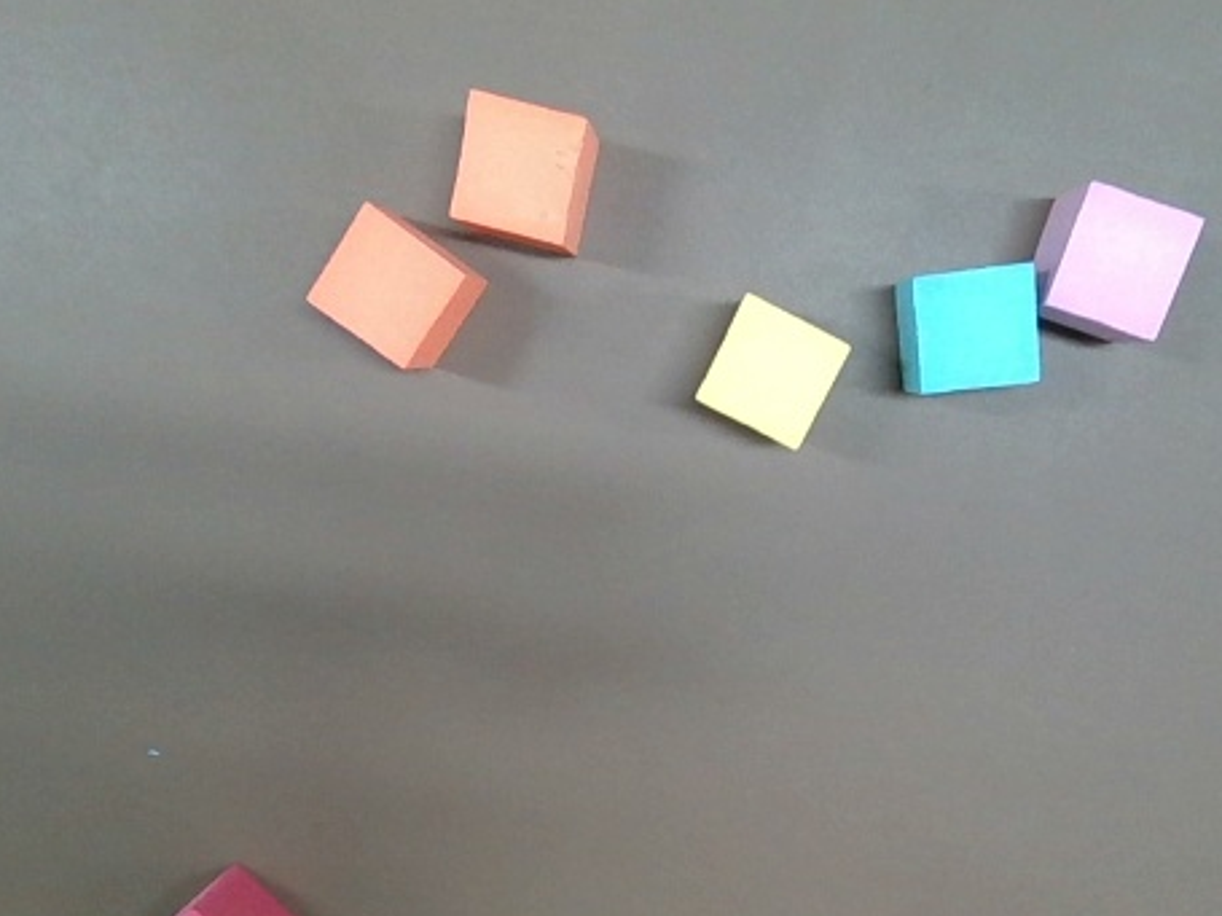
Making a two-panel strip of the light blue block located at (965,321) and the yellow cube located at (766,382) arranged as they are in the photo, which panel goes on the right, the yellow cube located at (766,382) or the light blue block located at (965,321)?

the light blue block

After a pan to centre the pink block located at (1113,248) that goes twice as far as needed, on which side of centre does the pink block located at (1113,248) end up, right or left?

left

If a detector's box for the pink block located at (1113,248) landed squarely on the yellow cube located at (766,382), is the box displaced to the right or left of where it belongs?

left

